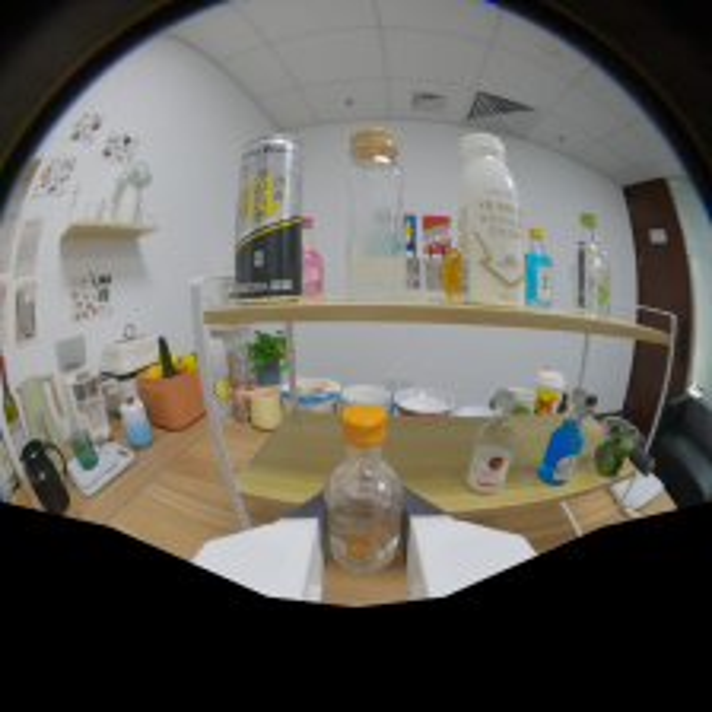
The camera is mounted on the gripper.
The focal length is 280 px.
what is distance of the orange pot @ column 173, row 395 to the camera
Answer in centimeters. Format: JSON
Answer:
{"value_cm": 58.0}
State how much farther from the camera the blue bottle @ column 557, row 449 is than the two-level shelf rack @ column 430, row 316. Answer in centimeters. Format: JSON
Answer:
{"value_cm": 3.5}
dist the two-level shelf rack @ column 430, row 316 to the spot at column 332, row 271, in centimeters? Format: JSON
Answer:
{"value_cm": 190.1}
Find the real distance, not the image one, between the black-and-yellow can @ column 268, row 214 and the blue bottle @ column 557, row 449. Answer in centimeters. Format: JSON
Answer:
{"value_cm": 32.3}
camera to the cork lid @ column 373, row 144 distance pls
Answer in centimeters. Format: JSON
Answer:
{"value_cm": 16.4}
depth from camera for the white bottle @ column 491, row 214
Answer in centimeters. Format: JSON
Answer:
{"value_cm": 15.9}
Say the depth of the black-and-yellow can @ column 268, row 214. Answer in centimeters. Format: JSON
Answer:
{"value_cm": 17.7}
